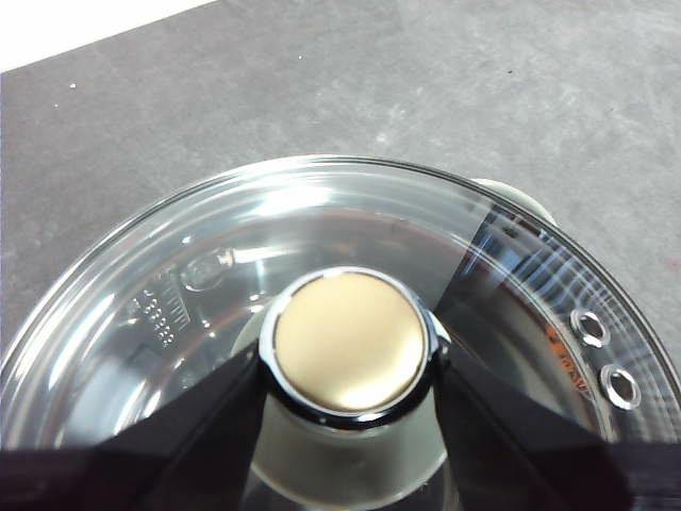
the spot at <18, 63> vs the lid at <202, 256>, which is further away The spot at <18, 63>
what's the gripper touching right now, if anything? it looks like it's gripping the round knob on top of the glass lid.
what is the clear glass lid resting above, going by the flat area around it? it's above a grey surface.
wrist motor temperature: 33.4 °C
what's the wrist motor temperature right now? the wrist motor is at 33.4 °c.
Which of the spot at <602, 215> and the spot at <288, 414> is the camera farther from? The spot at <602, 215>
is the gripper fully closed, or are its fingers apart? the fingers are apart, with a round knob between them.
